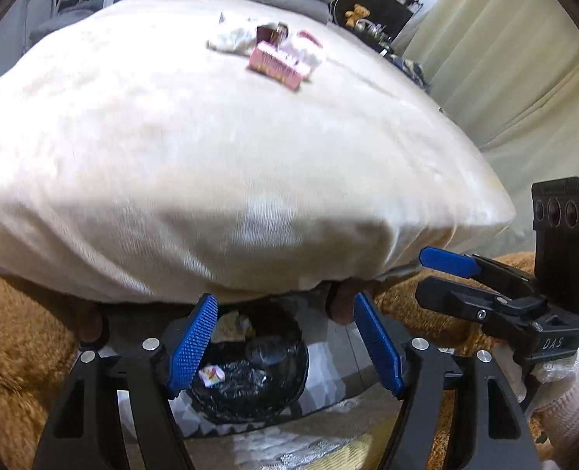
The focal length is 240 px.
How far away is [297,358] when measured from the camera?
442 mm

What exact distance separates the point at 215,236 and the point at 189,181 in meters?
0.038

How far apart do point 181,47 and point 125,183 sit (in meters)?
0.207

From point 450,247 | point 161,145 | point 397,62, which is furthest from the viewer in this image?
point 397,62

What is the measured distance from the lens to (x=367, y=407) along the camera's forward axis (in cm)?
34.6

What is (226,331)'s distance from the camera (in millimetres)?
476

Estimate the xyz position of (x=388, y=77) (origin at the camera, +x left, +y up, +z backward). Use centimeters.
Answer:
(-27.2, 43.0, -51.0)

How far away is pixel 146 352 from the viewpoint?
0.064 m

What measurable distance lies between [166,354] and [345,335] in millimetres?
658

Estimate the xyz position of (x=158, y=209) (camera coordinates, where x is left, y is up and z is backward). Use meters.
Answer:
(0.072, 0.014, -0.117)

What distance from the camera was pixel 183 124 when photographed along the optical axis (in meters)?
0.136

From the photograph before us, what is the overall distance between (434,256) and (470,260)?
3.5 centimetres

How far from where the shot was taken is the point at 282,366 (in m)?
0.459

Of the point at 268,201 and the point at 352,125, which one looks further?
the point at 352,125

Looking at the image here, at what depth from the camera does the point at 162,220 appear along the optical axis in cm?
12.1

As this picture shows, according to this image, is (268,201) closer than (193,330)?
No

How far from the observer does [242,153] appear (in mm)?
150

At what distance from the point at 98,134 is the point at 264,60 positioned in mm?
183

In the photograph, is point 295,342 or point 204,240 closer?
point 204,240

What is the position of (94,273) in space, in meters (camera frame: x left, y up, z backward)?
(0.128, -0.025, -0.117)

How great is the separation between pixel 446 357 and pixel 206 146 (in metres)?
0.166

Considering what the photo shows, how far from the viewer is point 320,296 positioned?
0.672m

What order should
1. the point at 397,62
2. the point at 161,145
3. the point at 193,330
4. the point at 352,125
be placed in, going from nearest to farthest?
the point at 193,330 < the point at 161,145 < the point at 352,125 < the point at 397,62
